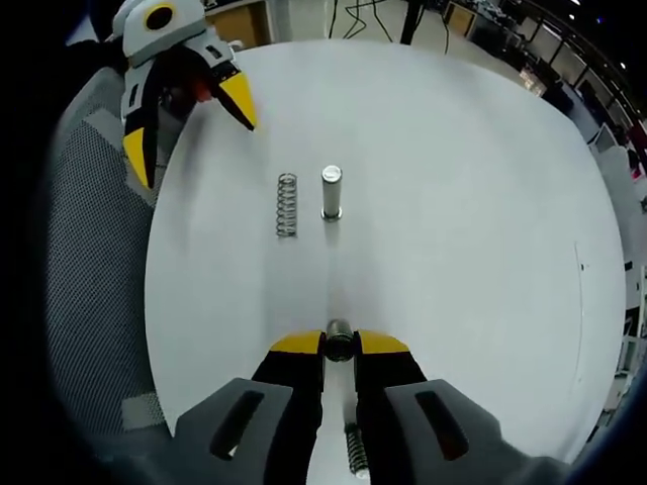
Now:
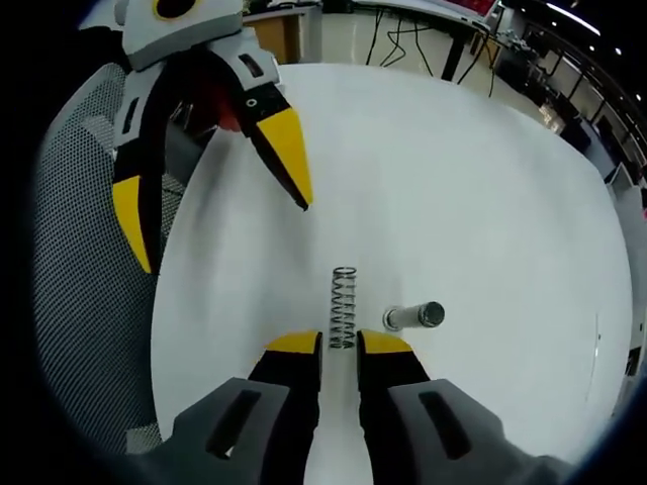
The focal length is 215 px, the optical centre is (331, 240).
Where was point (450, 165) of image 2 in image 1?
[390, 108]
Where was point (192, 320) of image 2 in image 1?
[177, 247]
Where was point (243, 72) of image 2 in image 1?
[209, 57]
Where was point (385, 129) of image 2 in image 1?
[333, 88]
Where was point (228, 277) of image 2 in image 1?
[206, 207]
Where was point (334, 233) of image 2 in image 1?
[285, 163]
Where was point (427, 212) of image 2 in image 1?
[364, 142]
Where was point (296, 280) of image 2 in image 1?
[256, 199]
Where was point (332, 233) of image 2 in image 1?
[283, 163]
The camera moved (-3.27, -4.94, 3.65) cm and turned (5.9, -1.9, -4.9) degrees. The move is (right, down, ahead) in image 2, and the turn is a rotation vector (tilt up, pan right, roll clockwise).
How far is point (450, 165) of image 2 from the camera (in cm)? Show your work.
Match in image 1: (390, 108)
Lens distortion: too large to triangulate
Depth by eye ≈ 18.6 cm
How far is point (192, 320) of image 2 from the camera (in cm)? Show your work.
Match in image 1: (177, 247)
Lens distortion: too large to triangulate
Depth by eye ≈ 13.0 cm
